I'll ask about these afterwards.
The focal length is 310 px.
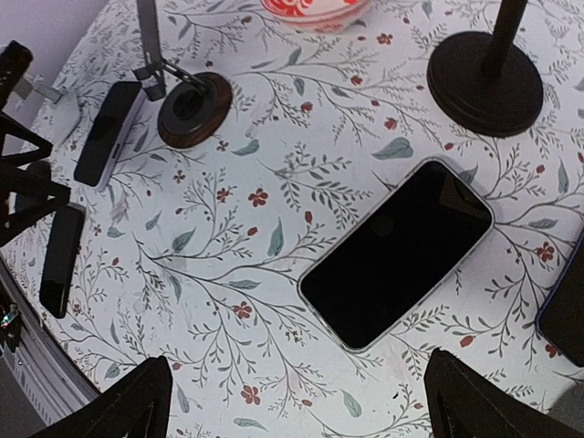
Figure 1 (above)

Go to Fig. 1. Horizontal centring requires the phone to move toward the left.
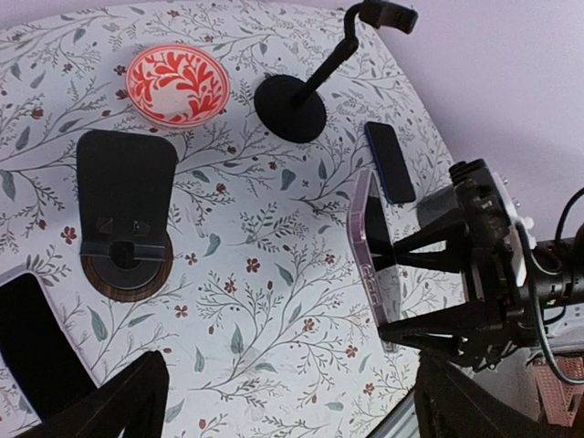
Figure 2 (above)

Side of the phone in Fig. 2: right.
